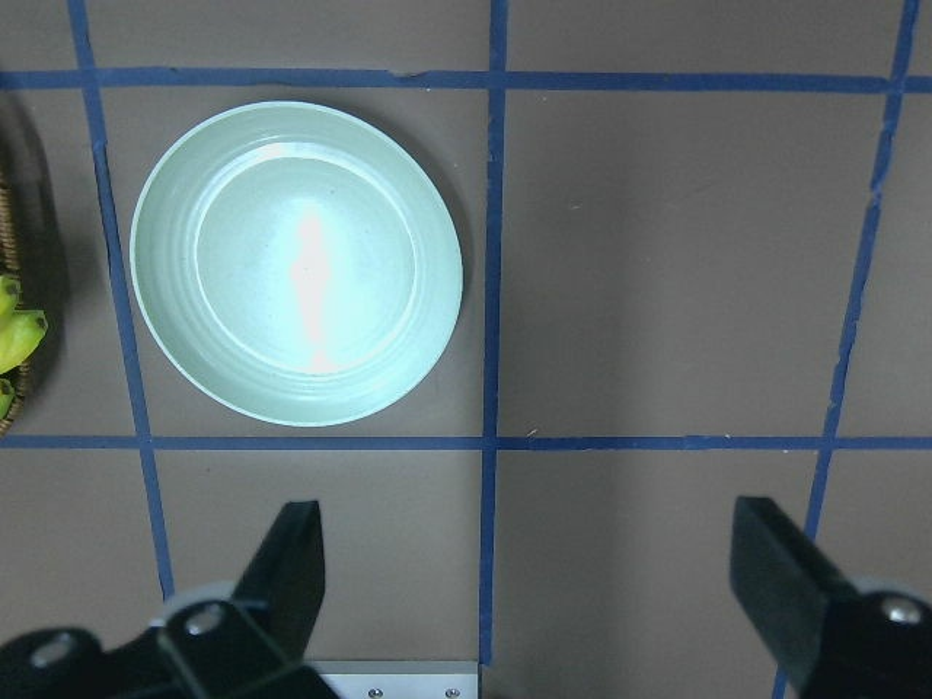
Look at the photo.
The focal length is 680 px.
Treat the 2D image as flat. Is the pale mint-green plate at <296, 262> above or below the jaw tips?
above

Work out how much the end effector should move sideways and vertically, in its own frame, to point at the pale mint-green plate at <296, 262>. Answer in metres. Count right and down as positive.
-0.131, -0.035

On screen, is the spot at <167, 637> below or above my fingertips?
below

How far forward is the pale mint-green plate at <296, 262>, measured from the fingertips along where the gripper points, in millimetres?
277

